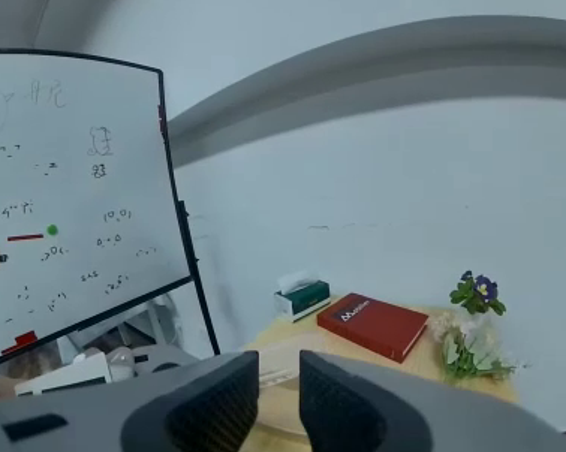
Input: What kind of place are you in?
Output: You're in a white-walled room with a whiteboard and a light wooden table.
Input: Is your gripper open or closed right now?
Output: It's open.
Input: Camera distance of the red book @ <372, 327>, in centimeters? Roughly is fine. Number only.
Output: 48
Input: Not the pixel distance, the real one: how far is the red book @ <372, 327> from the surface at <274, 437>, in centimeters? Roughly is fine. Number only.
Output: 32
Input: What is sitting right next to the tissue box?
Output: A red book or box with white lettering is next to the tissue box.
